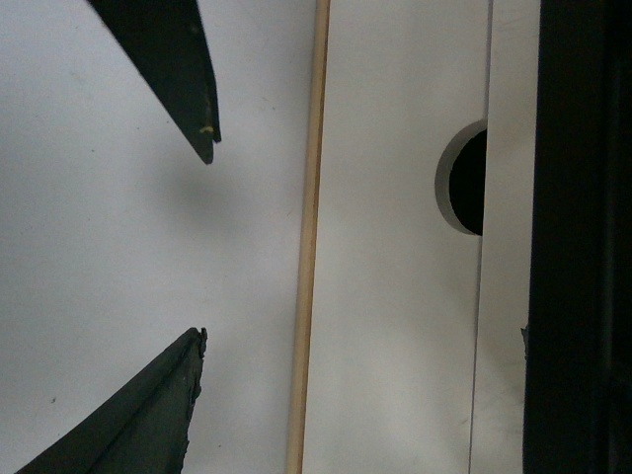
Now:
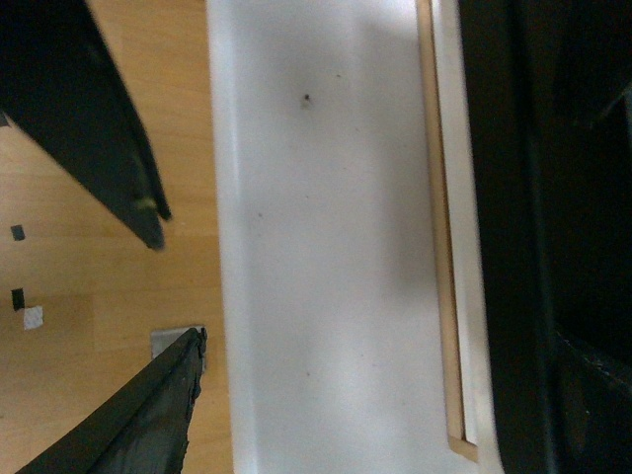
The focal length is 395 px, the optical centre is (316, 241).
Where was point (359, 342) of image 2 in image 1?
hidden
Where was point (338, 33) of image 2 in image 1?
out of view
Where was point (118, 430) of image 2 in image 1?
on the gripper
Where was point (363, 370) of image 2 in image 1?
hidden
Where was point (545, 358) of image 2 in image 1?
on the gripper
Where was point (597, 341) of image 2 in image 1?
on the gripper
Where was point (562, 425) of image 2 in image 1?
on the gripper
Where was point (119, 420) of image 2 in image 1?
on the gripper
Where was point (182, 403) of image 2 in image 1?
on the gripper
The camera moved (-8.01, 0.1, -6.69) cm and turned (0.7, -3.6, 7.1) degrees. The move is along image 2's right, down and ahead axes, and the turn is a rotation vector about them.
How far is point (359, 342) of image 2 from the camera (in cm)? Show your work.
Same point in image 1: hidden, so can't triangulate
Depth ≈ 26.6 cm
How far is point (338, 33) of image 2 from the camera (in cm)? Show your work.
Same point in image 1: out of view, so can't triangulate
Depth ≈ 28.5 cm
